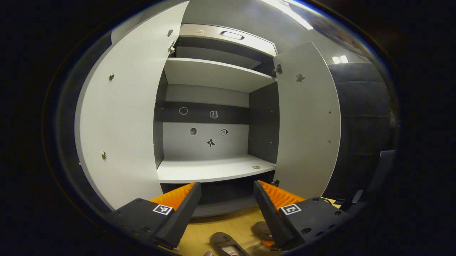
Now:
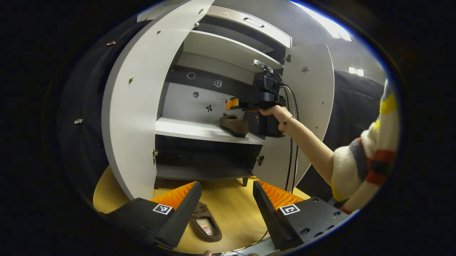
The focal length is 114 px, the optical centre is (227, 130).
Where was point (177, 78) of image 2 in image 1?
[170, 116]
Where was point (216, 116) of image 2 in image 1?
[219, 150]
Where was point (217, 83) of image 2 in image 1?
[212, 113]
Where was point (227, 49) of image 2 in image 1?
[213, 74]
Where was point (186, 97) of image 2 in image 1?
[184, 136]
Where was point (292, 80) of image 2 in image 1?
[290, 94]
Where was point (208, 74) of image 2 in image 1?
[201, 105]
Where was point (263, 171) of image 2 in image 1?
hidden
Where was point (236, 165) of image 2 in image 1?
[253, 194]
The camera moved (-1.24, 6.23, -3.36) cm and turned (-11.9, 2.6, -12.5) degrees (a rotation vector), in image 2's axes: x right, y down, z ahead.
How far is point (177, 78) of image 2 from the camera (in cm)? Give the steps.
In image 1: (170, 116)
Lens distortion: too large to triangulate
Estimated depth ≈ 51.7 cm
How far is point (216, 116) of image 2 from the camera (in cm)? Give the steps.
In image 1: (219, 150)
Lens distortion: small
Corrected for the turn = (219, 150) rotated by (11.9, -2.6, 12.5) degrees = (212, 124)
Shift in y = 124 - 116 = 8 px, too small to triangulate
Estimated depth ≈ 67.3 cm
